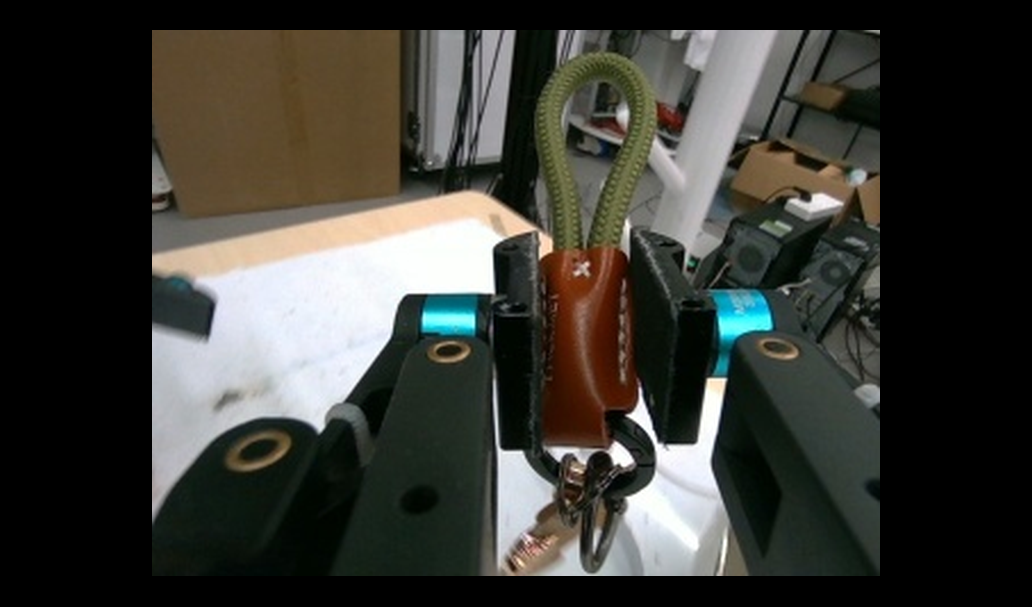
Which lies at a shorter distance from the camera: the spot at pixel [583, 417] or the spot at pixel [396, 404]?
spot at pixel [396, 404]
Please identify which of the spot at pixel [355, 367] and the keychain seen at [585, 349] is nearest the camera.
keychain seen at [585, 349]
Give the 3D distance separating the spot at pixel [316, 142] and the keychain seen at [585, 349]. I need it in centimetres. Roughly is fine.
178
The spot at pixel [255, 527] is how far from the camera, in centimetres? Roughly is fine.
5
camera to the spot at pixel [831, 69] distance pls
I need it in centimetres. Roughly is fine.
267
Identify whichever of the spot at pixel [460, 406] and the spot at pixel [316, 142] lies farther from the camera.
spot at pixel [316, 142]
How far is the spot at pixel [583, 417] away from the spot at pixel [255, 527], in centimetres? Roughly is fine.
7
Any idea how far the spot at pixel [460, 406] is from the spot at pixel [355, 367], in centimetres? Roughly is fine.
32
